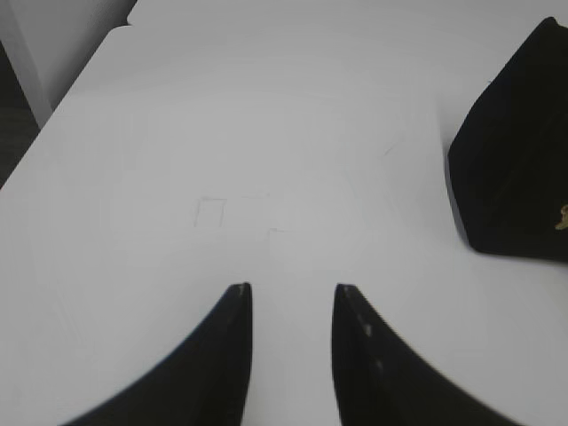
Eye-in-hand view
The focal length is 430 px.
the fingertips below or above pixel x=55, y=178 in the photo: below
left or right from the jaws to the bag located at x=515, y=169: right
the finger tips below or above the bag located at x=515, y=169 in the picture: below
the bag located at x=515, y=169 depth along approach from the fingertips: 24cm
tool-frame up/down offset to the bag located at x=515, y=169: down 3cm
